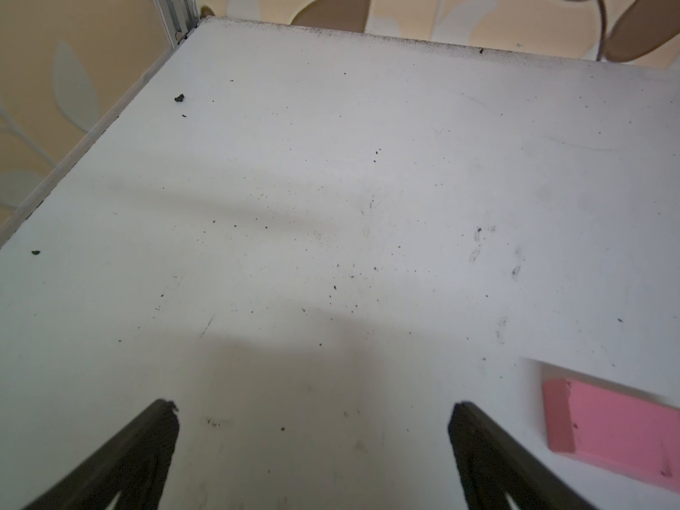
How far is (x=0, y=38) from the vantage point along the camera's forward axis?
18.3cm

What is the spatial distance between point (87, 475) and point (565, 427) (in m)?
0.171

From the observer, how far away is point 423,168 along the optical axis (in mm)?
223

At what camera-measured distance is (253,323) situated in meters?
0.151

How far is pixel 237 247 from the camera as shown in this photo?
0.174 m

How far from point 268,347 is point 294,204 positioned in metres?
0.093

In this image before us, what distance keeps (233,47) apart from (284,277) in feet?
0.899

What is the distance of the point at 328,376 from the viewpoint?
14.2 centimetres

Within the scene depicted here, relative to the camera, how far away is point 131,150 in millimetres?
210

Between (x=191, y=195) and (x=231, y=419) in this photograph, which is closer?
(x=231, y=419)

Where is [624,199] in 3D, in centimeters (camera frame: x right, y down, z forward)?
(20.1, -3.7, 22.2)

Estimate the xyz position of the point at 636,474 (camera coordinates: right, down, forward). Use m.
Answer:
(0.119, 0.083, 0.127)

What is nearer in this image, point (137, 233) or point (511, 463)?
point (511, 463)

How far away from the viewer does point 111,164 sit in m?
0.201

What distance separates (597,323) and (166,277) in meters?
0.245

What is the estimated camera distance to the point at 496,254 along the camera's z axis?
0.616 ft

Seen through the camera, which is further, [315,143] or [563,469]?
[315,143]
